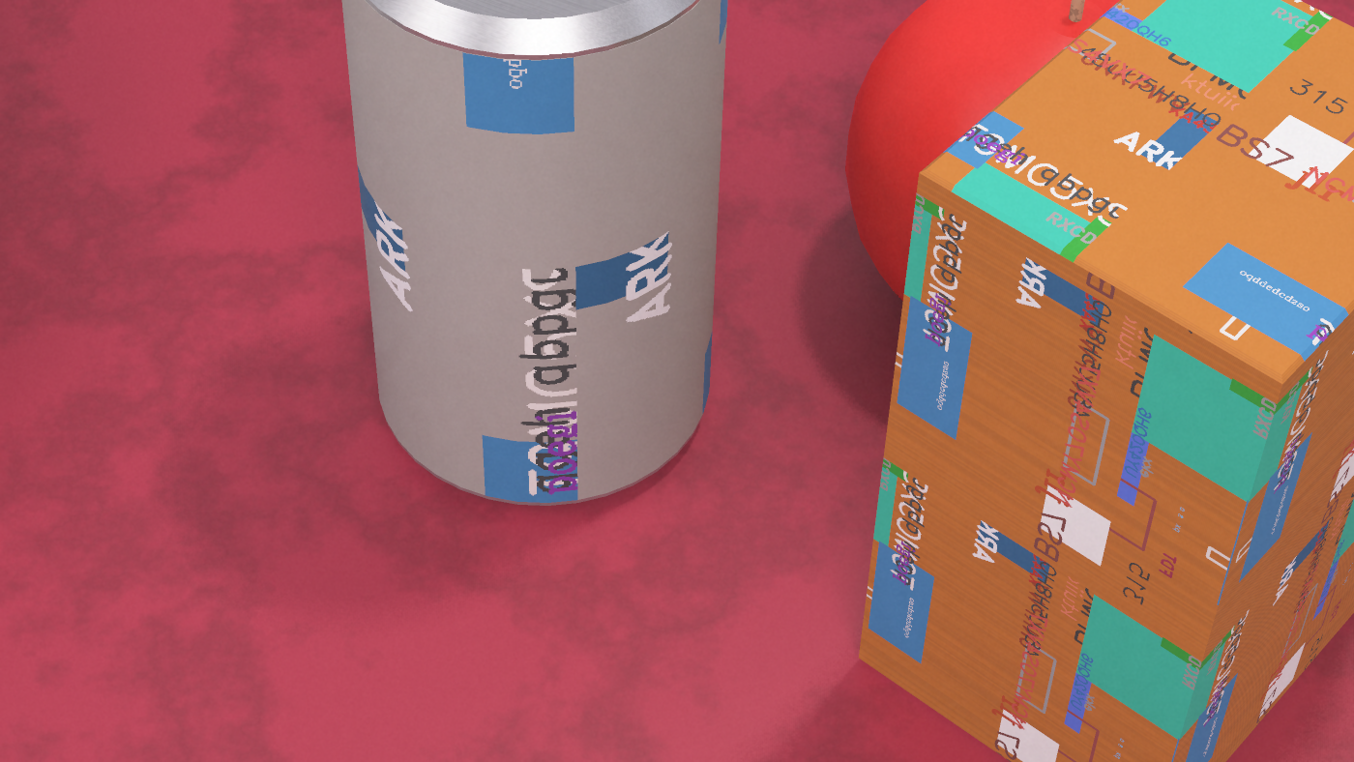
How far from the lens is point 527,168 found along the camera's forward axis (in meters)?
0.441

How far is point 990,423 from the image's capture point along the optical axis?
1.380 ft

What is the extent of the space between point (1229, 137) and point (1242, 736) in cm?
12.6

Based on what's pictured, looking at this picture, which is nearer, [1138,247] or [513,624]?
[1138,247]

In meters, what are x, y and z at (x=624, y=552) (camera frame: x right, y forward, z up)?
(-0.010, 0.505, -0.033)

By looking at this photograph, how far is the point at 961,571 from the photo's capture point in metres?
0.450

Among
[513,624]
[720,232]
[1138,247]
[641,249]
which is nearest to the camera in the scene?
[1138,247]

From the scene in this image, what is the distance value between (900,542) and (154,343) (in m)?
0.169

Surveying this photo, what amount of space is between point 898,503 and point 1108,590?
1.68 inches

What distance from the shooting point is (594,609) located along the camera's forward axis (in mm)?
496

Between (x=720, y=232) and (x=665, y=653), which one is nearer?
(x=665, y=653)

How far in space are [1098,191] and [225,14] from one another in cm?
27.5

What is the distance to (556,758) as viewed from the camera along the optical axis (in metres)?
0.474

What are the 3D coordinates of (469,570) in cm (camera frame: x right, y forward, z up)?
(-3.9, 50.2, -3.6)

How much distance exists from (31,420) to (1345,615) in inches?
10.09

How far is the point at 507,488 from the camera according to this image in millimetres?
504

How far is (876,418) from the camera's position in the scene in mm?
529

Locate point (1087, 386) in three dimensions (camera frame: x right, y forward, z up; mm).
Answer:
(62, 399, -1)

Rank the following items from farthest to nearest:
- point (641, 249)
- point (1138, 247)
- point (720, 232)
point (720, 232) > point (641, 249) > point (1138, 247)

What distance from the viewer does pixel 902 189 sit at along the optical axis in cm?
50.2

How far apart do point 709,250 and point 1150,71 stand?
0.342 feet

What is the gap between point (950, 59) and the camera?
1.635ft

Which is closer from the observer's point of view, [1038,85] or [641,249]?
[1038,85]
